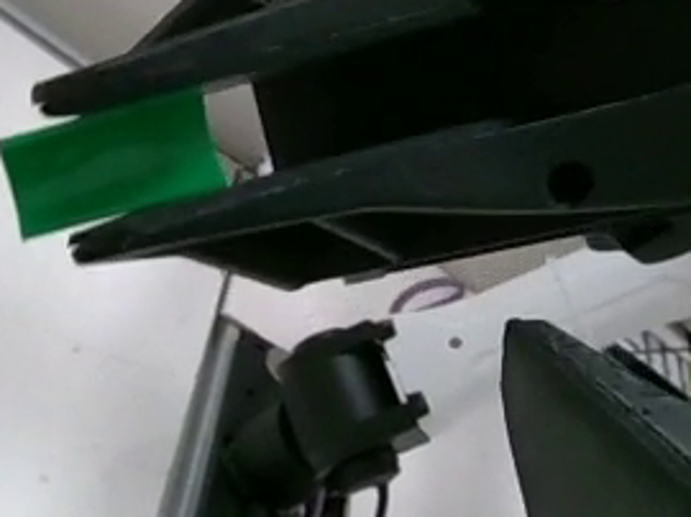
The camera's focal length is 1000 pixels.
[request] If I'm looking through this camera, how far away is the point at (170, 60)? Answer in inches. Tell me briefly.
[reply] The point at (170, 60) is at a depth of 5.6 in.
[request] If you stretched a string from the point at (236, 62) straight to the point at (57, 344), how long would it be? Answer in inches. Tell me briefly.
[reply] The real-world distance between the point at (236, 62) and the point at (57, 344) is approximately 19.2 in.
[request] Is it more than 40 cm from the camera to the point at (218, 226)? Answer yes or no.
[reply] No
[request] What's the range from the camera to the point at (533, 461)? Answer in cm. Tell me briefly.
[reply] From the viewpoint of this photo, the point at (533, 461) is 13.8 cm away.
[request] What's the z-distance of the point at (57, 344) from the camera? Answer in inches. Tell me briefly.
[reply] The z-distance from the camera to the point at (57, 344) is 23.7 in.
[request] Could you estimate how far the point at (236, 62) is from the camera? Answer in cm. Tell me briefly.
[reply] Relative to the camera, the point at (236, 62) sits at a depth of 14.6 cm.
